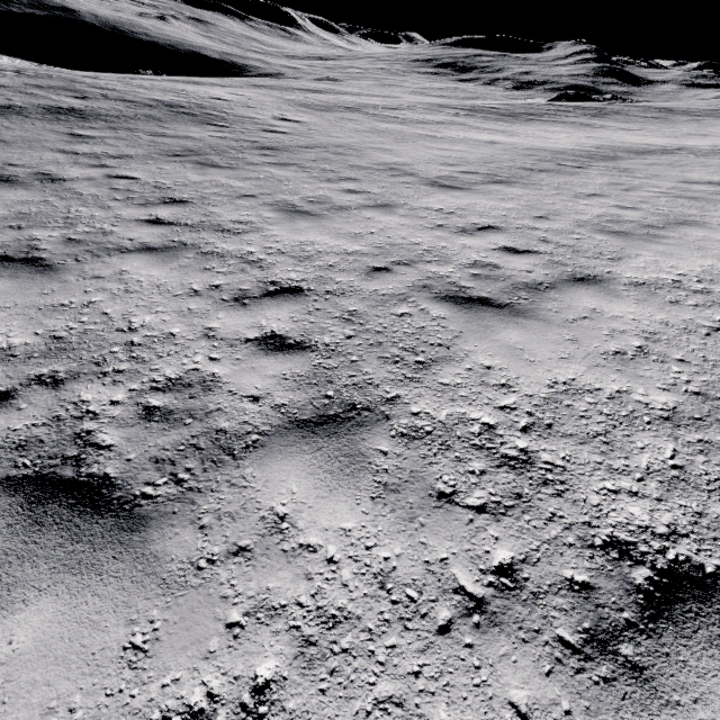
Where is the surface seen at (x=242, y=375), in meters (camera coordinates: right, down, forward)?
(-1.05, 0.14, 3.22)

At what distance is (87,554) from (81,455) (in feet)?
2.49

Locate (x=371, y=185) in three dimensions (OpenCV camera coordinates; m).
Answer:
(0.28, -4.18, 8.59)

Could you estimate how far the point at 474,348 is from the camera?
362 cm

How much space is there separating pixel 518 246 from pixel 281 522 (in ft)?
17.9

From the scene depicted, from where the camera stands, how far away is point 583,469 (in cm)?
246

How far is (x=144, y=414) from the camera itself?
2814 mm

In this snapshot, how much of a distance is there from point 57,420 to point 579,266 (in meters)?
6.30

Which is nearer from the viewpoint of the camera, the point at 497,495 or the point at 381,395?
the point at 497,495

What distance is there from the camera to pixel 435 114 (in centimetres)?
2253

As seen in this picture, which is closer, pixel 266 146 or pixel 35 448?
pixel 35 448

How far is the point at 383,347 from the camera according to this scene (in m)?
3.60

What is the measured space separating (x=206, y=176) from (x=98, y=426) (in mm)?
7502

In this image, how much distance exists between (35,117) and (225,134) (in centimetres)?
593

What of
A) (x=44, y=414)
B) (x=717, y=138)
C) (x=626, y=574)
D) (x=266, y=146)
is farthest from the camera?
(x=717, y=138)

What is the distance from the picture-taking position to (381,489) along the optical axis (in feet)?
7.74

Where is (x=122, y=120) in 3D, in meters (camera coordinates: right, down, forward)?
(-8.38, -8.41, 12.67)

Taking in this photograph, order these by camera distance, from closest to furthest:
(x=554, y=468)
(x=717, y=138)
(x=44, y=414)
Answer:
(x=554, y=468), (x=44, y=414), (x=717, y=138)

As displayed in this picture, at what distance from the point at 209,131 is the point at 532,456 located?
1507 centimetres

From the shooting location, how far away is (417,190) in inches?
332

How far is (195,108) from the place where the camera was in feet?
52.0

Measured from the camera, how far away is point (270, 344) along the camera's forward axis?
11.7 feet

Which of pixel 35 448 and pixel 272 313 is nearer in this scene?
pixel 35 448
